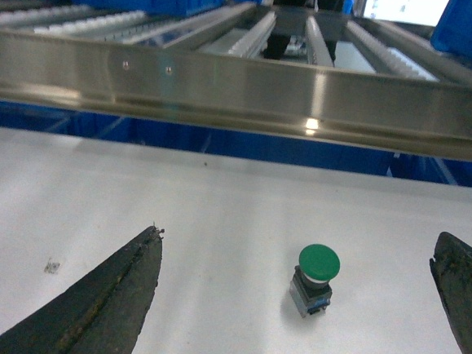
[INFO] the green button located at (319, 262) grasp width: 3.7 cm
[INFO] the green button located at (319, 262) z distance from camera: 30.0 cm
